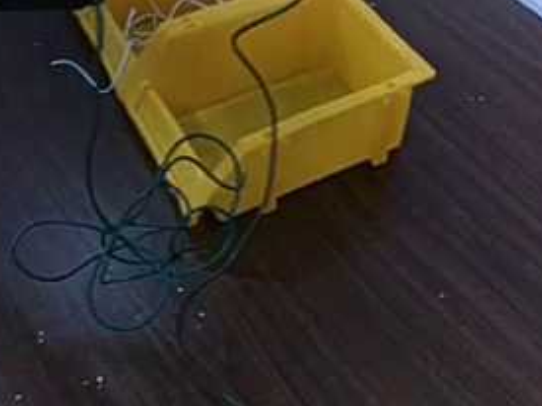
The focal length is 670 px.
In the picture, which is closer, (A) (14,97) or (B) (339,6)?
(B) (339,6)

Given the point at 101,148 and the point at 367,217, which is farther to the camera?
the point at 101,148

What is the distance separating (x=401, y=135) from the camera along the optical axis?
0.455 m

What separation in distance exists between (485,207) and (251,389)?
0.206 metres

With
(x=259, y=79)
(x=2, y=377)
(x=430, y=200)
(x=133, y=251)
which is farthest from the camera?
(x=259, y=79)

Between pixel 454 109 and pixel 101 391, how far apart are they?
33.3 centimetres

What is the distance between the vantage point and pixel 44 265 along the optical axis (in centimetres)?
41.6

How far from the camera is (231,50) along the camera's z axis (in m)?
0.472

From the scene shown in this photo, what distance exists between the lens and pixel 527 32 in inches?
22.60

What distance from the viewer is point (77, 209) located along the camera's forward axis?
17.52 inches

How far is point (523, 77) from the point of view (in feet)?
1.753

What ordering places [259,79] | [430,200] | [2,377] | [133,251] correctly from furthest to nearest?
[259,79] > [430,200] > [133,251] > [2,377]

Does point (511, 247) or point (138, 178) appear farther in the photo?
point (138, 178)

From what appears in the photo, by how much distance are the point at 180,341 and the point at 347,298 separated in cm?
10.5

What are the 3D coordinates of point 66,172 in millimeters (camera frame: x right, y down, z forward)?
(-147, -21, 464)

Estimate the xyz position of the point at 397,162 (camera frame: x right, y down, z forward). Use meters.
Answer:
(0.091, -0.028, 0.475)

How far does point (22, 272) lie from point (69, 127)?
130mm

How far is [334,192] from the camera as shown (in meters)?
0.459

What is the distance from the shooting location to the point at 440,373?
1.240 ft

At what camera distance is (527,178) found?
46.8cm

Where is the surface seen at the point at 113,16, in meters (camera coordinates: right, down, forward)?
(-0.132, -0.156, 0.536)

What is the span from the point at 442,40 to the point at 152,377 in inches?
14.77

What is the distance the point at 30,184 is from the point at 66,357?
141 millimetres
